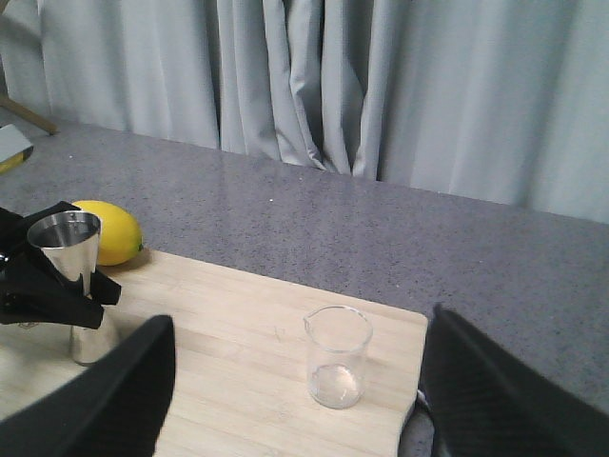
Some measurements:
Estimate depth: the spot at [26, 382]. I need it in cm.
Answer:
35.6 cm
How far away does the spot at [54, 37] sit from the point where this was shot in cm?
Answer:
84.2 cm
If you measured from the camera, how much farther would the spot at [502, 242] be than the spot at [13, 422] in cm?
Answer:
52.0 cm
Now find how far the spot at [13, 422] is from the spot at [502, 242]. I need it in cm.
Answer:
59.5 cm
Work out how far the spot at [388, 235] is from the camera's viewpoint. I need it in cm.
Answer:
59.5 cm
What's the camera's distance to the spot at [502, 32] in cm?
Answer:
58.3 cm
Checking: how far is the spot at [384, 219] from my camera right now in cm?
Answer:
63.2 cm
